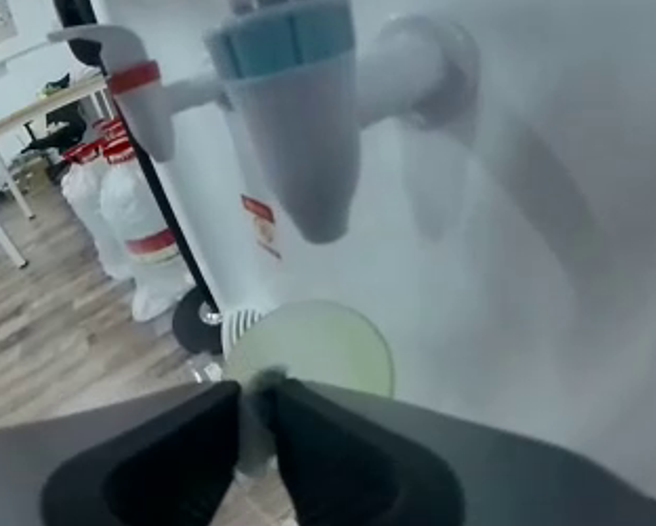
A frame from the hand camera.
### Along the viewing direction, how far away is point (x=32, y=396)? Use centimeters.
79.7 cm

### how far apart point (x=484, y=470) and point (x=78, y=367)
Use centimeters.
125.5 cm

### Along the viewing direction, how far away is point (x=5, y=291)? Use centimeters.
118.4 cm

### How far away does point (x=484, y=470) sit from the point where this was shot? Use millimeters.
62 mm

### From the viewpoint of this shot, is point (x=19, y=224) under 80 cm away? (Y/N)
N

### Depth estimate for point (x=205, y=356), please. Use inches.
30.7 in

